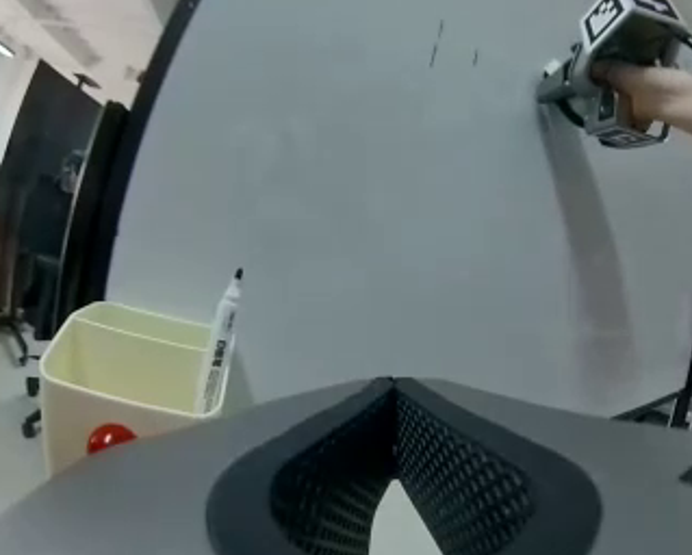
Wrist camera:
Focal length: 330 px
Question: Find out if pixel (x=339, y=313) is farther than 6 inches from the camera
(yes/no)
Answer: Yes.

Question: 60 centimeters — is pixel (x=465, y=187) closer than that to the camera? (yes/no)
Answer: Yes.

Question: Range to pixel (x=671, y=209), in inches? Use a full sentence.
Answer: Seen from the camera, pixel (x=671, y=209) lies at a depth of 19.1 inches.

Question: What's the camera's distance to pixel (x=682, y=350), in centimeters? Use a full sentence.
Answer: The distance between the lens and pixel (x=682, y=350) is 55.7 centimeters.

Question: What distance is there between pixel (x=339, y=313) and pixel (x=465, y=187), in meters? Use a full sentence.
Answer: The vector from pixel (x=339, y=313) to pixel (x=465, y=187) has a length of 0.197 meters.

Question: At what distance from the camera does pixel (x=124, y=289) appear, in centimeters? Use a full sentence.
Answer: From the viewpoint of this photo, pixel (x=124, y=289) is 26.8 centimeters away.

